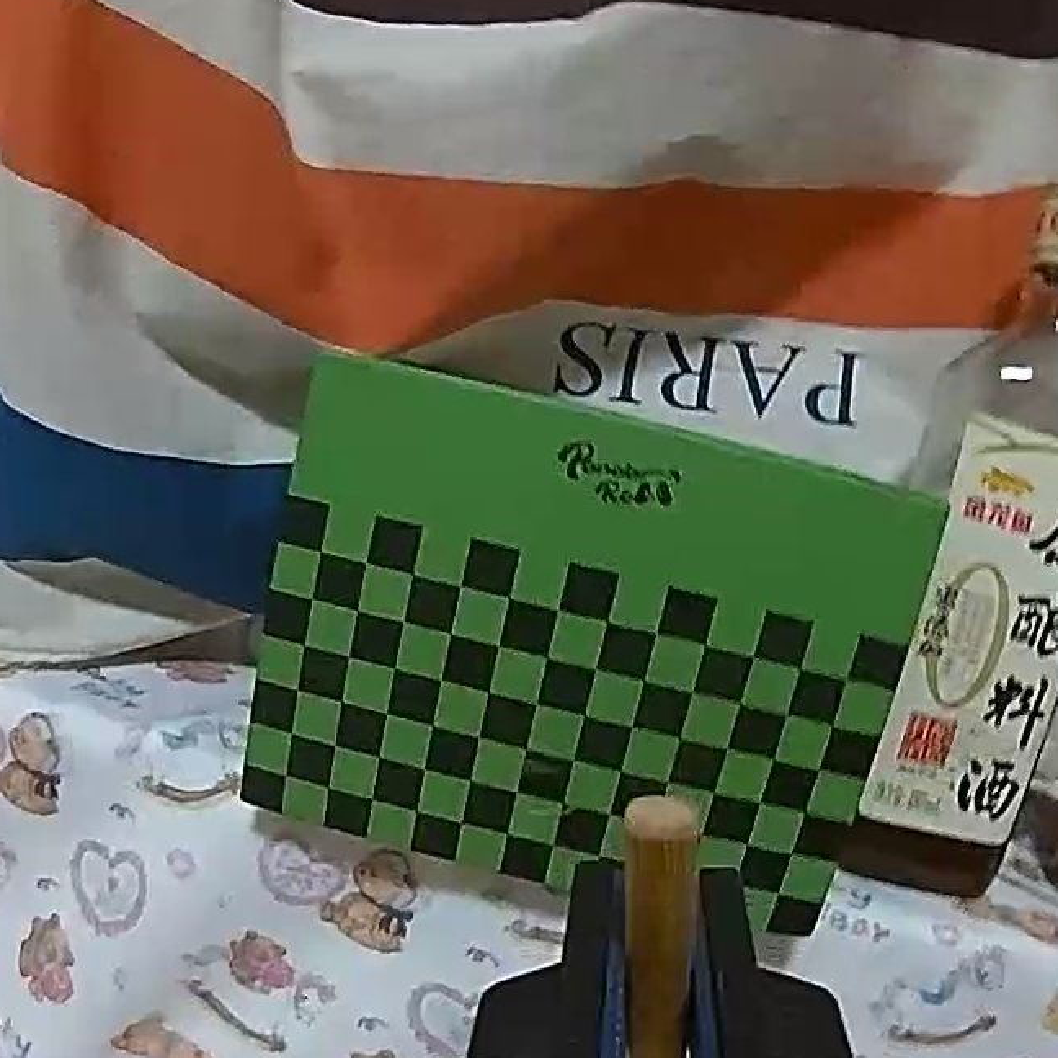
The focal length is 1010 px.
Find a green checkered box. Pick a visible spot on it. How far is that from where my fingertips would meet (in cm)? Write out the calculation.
Where the fingertips would meet: pixel (640, 896), depth ~ 13.1 cm
Green checkered box: pixel (585, 624), depth ~ 26.4 cm
Forward = object depth - fingertip depth = 26.4 - 13.1 = 13.3 cm
Right of the fingertips ~ -1.5 cm
Down from the fingertips ~ -3.8 cm
Distance = sqrt(forward**2 + right**2 + down**2) = sqrt(13.3**2 + (-1.5)**2 + (-3.8)**2) = 13.9 cm
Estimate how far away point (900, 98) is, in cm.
33.3
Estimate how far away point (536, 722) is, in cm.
27.1
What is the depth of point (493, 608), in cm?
26.3
